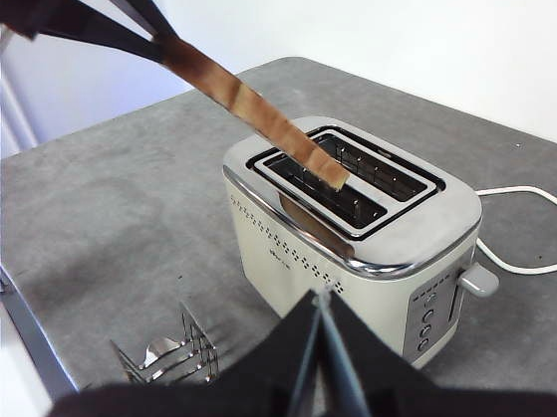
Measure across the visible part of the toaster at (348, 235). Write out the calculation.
Physical size: about 25.9 cm
Edges: (224, 179), (483, 296)
Size in pixels = sqrt((483 - 224)^2 + (296 - 179)^2) = 284 px
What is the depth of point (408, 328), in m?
0.376
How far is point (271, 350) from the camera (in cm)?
9.1
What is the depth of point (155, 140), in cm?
82.8
